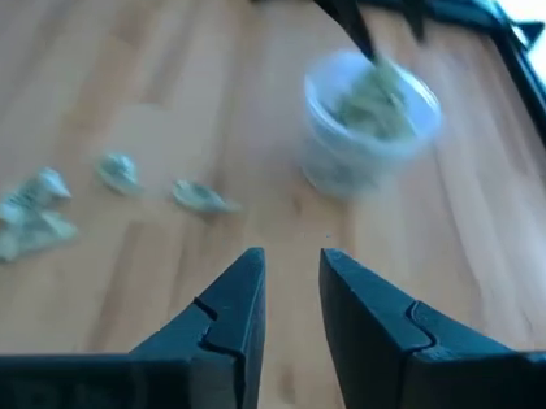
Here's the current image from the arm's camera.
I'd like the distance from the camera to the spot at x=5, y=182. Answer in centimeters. About 30.8 centimetres.
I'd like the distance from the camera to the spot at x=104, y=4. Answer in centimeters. About 47.0 centimetres.
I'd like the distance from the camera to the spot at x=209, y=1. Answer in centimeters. About 51.6 centimetres.
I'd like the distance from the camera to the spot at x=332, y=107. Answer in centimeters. About 35.0 centimetres.
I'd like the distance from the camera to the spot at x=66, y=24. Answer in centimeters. About 43.6 centimetres.
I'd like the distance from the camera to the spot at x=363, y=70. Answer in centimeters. About 35.0 centimetres.
